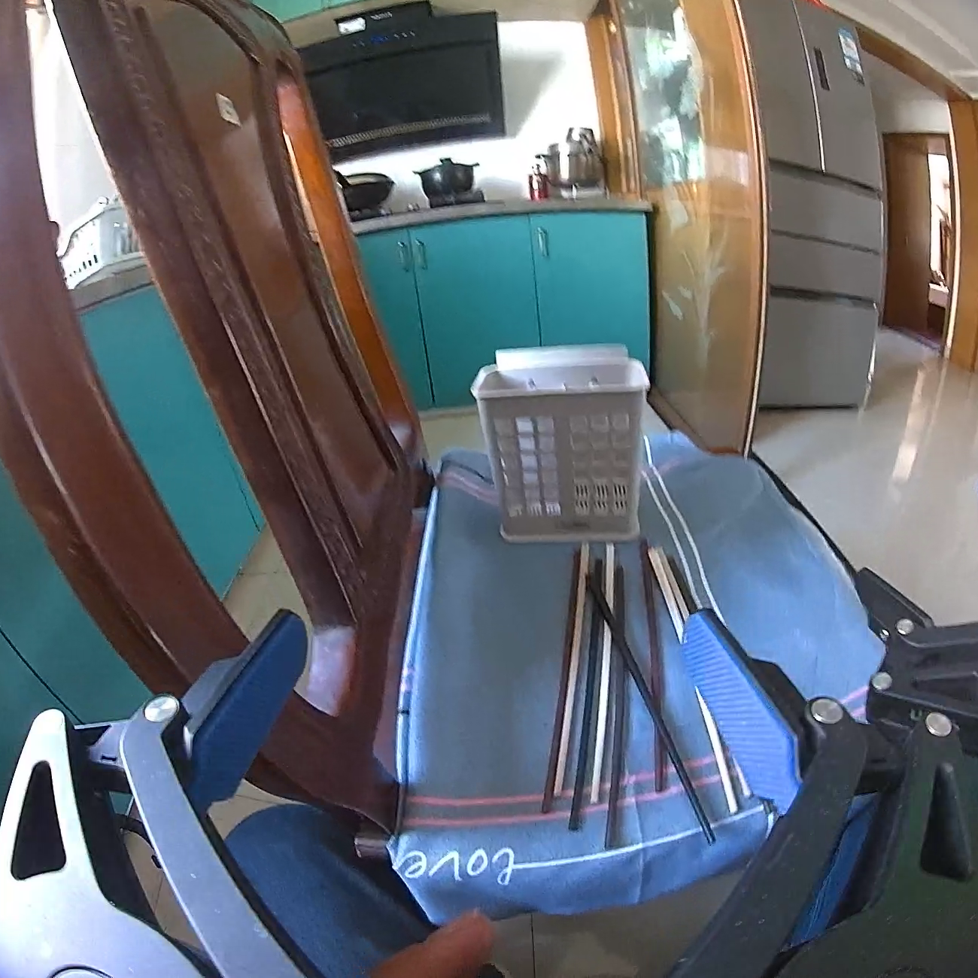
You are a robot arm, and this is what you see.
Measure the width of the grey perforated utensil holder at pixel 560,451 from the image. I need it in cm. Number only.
13.3
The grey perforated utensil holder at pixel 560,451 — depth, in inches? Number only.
15.1
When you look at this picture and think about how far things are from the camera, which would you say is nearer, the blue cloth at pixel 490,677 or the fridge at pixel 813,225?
blue cloth
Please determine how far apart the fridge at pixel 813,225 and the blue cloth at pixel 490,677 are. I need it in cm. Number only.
183.7
